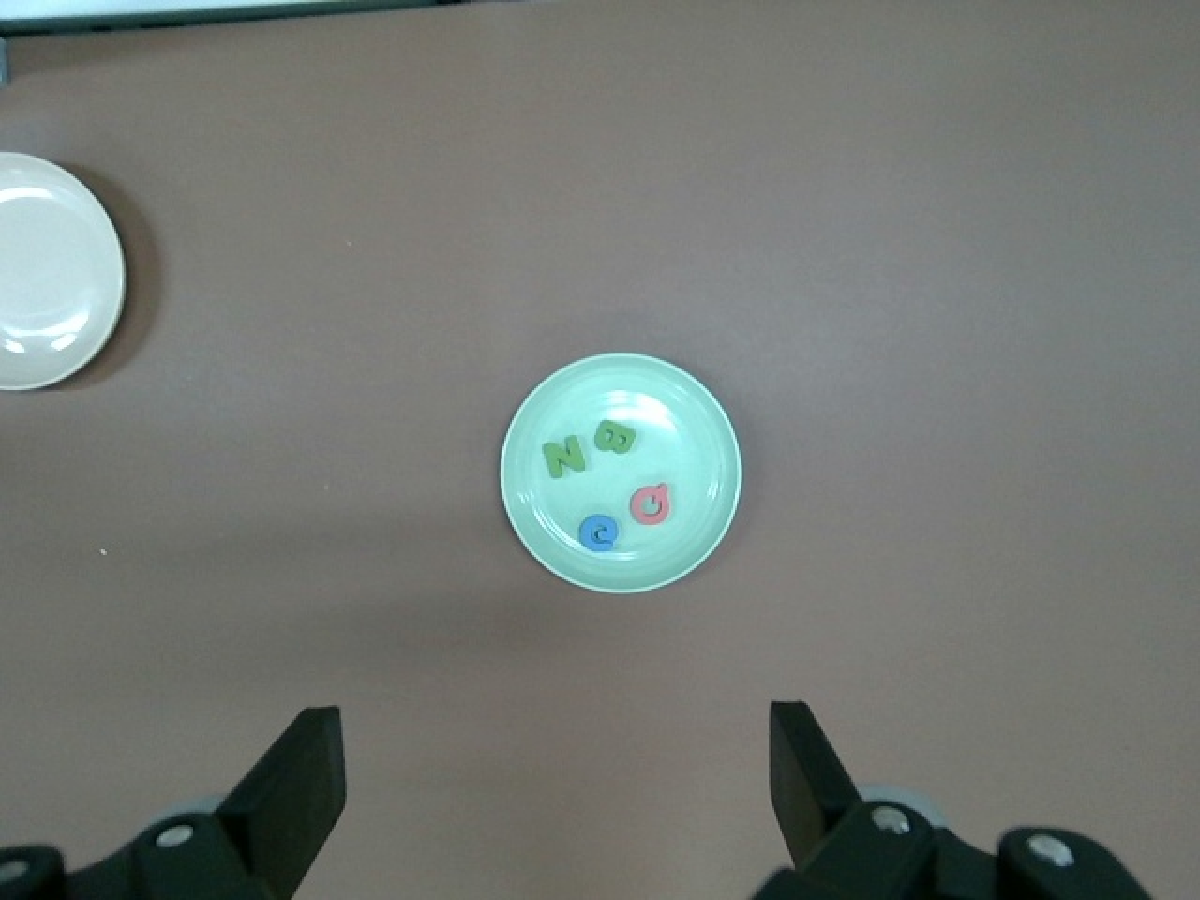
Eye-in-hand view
Query: Can you tell how far the mint green plate seen at column 619, row 460 is from the camera in centimeters? Number only.
Result: 61.9
Query: Can you estimate how wide the mint green plate seen at column 619, row 460 actually is in centimeters? Number only.
Result: 19.9
